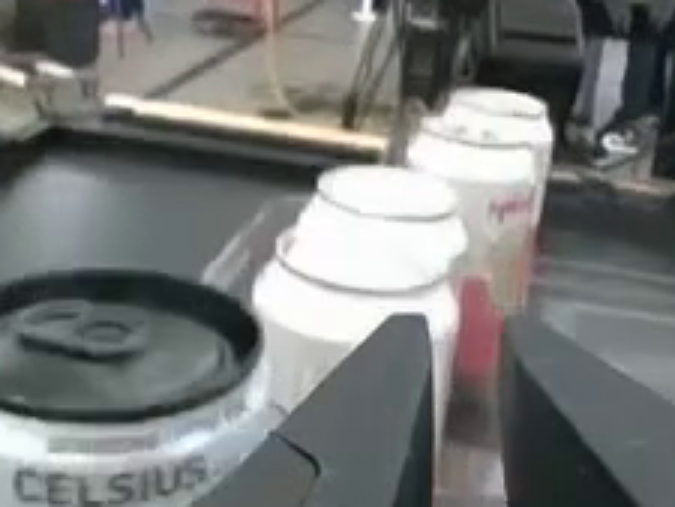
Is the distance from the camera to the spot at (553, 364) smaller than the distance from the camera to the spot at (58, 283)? yes
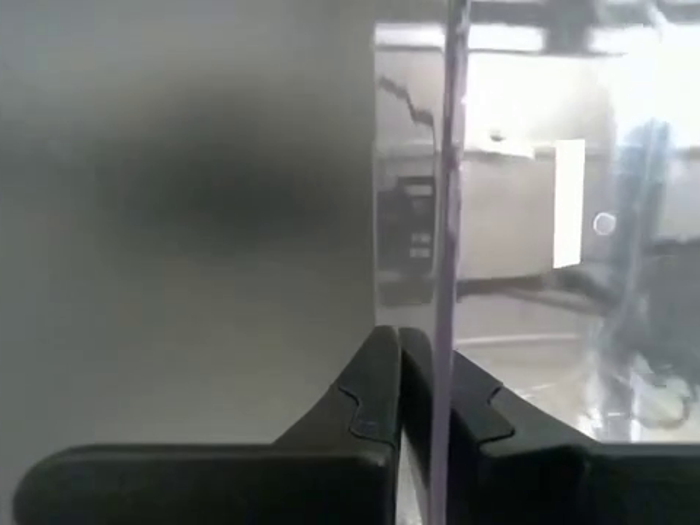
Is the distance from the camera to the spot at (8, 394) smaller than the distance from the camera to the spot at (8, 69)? no
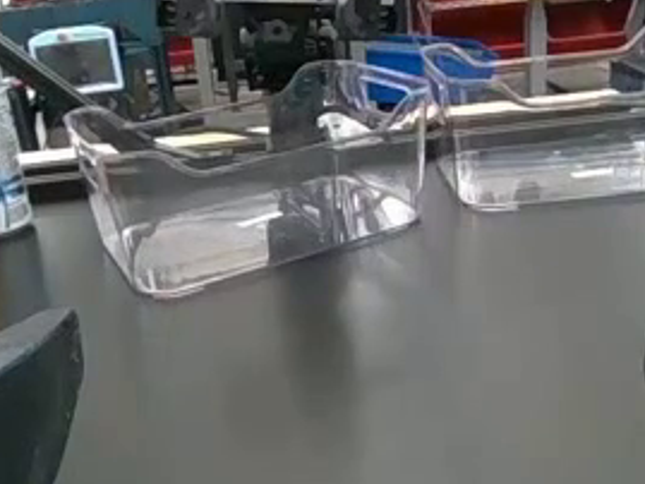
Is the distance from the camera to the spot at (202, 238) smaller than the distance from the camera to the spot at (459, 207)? yes
